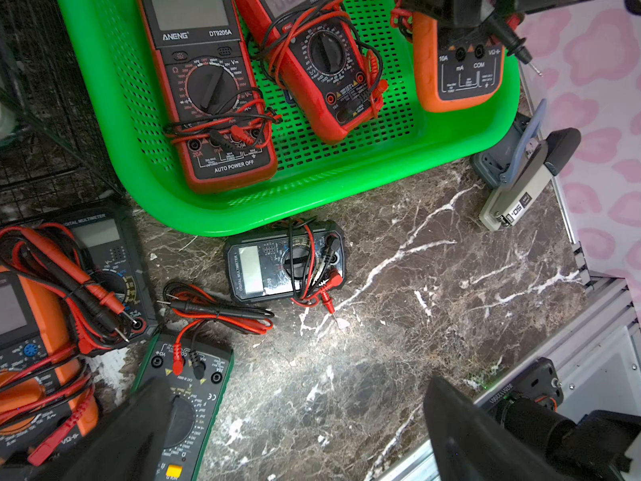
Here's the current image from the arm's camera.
Prompt: Which is further into the scene, the spot at pixel (256, 376) or the spot at pixel (400, 142)?
Response: the spot at pixel (400, 142)

Prompt: Is the spot at pixel (123, 164) nearer the camera than the spot at pixel (535, 184), or is it the reverse?
Response: the spot at pixel (123, 164)

Prompt: Please determine how far apart the spot at pixel (400, 142) and the spot at pixel (217, 343) are.
Response: about 12.2 inches

Prompt: Need depth of the spot at pixel (217, 343) from the camera.
Response: about 10.7 inches

Prompt: Need to know if the spot at pixel (266, 448) is further from the camera than the spot at pixel (435, 265). (yes/no)
Response: no

Prompt: How much is the distance from the spot at pixel (266, 448) to the spot at pixel (435, 265)?
Response: about 11.4 inches

Prompt: Straight-line distance, the spot at pixel (256, 376) to the spot at pixel (535, 184)?
Response: about 16.4 inches

